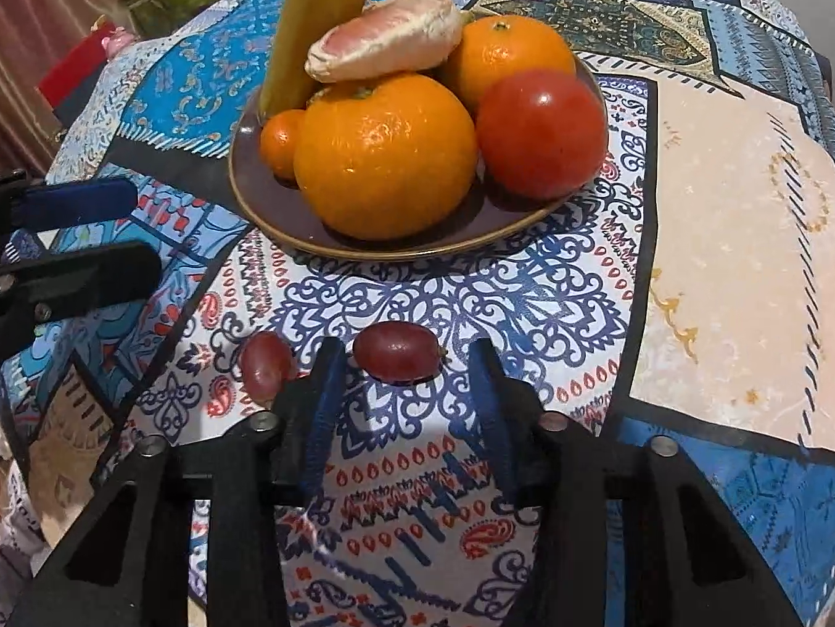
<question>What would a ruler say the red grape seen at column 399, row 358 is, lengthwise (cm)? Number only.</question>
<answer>3.0</answer>
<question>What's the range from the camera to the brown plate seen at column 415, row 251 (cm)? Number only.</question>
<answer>13.0</answer>
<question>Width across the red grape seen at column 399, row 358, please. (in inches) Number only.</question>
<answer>0.8</answer>
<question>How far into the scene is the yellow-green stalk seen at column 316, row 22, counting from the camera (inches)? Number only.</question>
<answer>5.2</answer>
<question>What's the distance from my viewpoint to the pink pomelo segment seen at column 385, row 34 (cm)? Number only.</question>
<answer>11.4</answer>
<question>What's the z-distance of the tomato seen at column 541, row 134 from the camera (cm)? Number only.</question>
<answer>11.2</answer>
